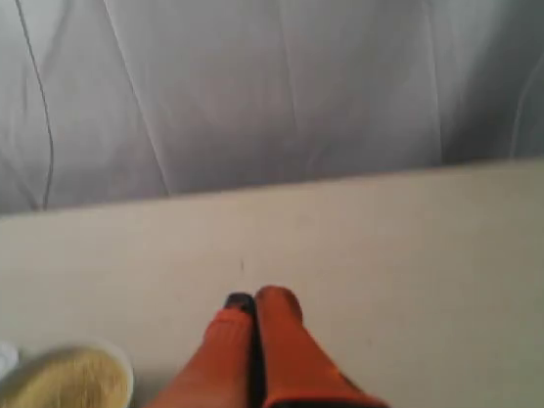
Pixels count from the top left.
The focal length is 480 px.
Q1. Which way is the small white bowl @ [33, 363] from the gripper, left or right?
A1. left

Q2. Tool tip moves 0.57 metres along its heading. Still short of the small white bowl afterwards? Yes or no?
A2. no

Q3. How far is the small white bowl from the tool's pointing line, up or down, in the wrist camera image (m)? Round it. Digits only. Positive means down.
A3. 0.20

